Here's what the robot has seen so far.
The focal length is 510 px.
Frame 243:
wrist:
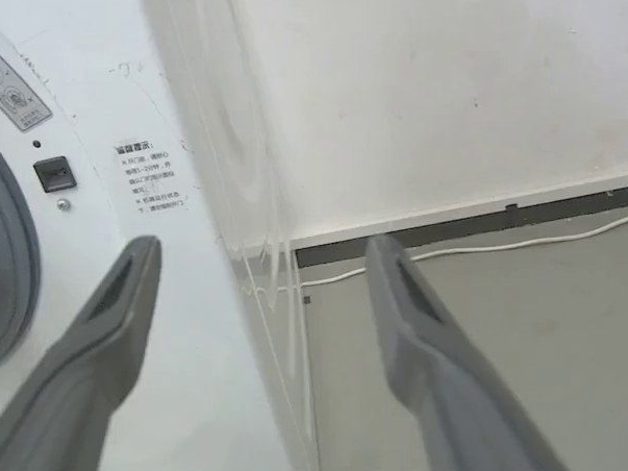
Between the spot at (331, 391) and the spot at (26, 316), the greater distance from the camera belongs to the spot at (331, 391).
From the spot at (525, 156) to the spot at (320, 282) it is 40.8 centimetres.
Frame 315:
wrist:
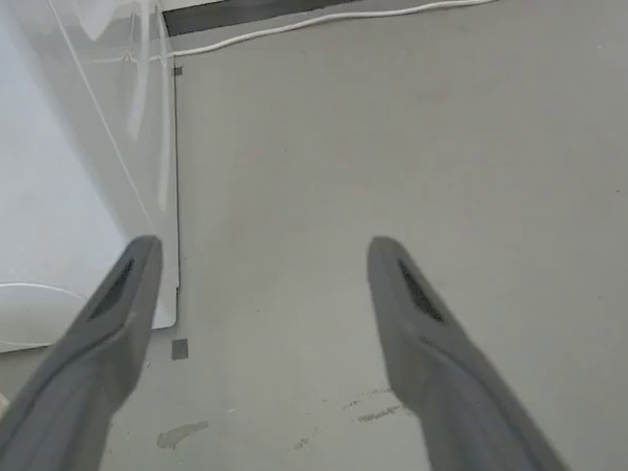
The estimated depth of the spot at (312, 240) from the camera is 55.8 centimetres.
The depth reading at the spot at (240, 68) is 73.4 centimetres.
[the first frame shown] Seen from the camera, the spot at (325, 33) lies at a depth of 77.2 centimetres.
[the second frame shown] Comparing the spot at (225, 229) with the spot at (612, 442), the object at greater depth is the spot at (225, 229).
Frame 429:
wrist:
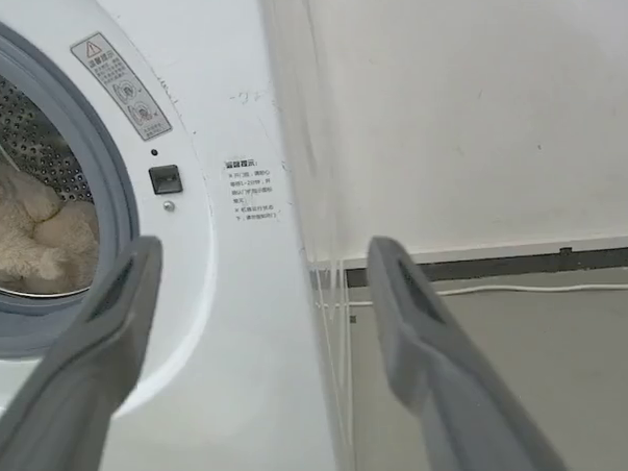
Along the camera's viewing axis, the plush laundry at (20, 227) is 57.3 centimetres out.
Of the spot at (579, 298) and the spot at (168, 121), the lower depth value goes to the spot at (168, 121).
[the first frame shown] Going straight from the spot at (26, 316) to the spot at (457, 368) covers 38.1 centimetres.
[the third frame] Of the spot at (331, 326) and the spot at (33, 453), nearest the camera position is the spot at (33, 453).
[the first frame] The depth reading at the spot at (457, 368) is 8.2 centimetres.
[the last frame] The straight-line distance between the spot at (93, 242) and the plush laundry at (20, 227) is 8.6 centimetres.
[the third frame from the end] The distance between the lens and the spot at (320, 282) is 94.7 centimetres.
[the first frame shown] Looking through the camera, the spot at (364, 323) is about 84.0 centimetres away.
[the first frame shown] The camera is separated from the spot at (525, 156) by 89.6 centimetres.
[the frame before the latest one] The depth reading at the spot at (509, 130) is 63.8 centimetres.
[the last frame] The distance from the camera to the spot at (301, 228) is 36.9 centimetres.
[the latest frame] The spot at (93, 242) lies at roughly 60.8 centimetres from the camera.
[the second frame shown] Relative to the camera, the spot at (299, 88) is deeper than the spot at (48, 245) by 36.3 centimetres.
